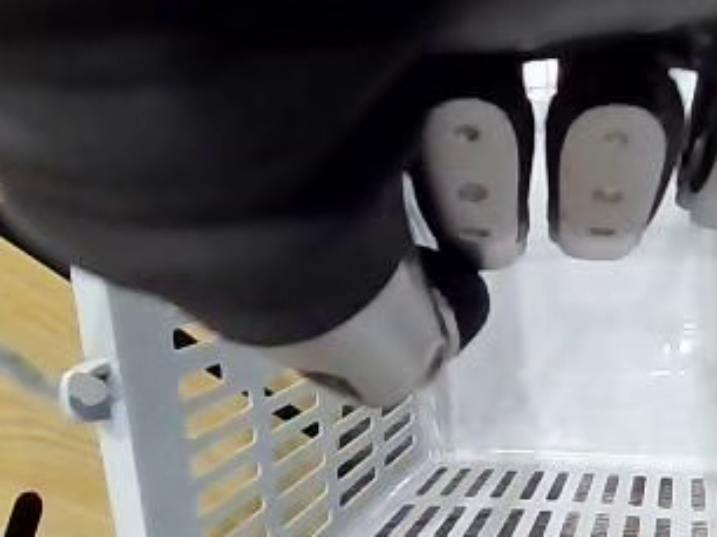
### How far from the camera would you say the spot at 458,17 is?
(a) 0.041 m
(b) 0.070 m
b

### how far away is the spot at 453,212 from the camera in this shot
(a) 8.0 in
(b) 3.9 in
b

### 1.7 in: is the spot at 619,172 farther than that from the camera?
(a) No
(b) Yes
b

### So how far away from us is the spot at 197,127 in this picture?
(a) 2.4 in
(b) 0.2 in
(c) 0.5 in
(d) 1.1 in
a

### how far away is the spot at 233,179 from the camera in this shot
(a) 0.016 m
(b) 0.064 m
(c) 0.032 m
b

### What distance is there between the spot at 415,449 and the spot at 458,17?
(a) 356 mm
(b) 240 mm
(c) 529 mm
a

